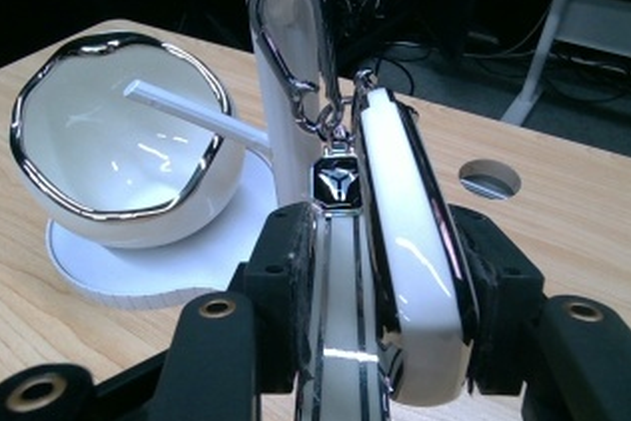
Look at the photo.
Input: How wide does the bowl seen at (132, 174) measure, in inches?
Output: From the image, the width of the bowl seen at (132, 174) is estimated at 5.2 inches.
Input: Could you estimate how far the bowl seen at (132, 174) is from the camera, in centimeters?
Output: The bowl seen at (132, 174) appears at a camera distance of 31.0 centimeters.
